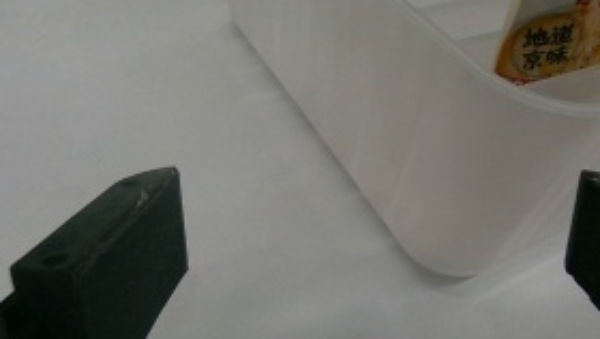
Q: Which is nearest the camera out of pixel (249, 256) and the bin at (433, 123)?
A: The nearer one is the bin at (433, 123).
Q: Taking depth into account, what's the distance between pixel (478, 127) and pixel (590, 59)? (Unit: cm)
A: approx 9 centimetres
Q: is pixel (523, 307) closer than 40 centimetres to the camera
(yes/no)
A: Yes.
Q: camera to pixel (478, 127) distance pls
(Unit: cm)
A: The camera is 12 centimetres from pixel (478, 127).
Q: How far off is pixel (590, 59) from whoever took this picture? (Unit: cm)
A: About 18 centimetres.
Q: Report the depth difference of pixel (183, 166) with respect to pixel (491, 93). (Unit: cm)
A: It's 10 centimetres farther away.
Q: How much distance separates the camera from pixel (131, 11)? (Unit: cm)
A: Around 30 centimetres.
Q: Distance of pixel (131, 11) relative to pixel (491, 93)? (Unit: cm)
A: I'd say 25 centimetres.
